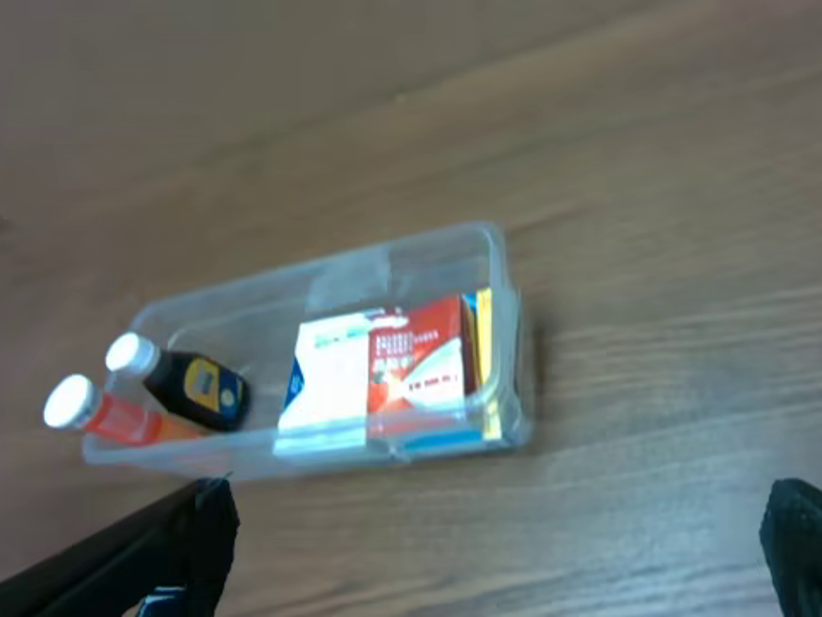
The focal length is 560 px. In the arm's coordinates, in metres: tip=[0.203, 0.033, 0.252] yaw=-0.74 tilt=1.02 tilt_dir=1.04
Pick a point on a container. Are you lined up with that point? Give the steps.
Container: pixel (232, 323)
Where the gripper would land if lowered straight down: (648, 608)
Gap right in the image ~ -0.305 m
Gap up in the image ~ 0.211 m
Image right, in the arm's axes = (cos(yaw), sin(yaw)) = (cos(-0.74), sin(-0.74)) = (0.738, -0.674)
Image up, in the arm's axes = (-sin(yaw), cos(yaw)) = (0.674, 0.738)
Move = gap right * image right + gap up * image up = -0.305 * (0.738, -0.674) + 0.211 * (0.674, 0.738) = (-0.083, 0.361) m
Goal = tip + move = (0.203, 0.033) + (-0.083, 0.361) = (0.120, 0.394) m
Length of the move = sqrt((-0.083)**2 + 0.361**2) = 0.370 m
Lined up (within 0.02 m)? 0.370 >= 0.02, so no
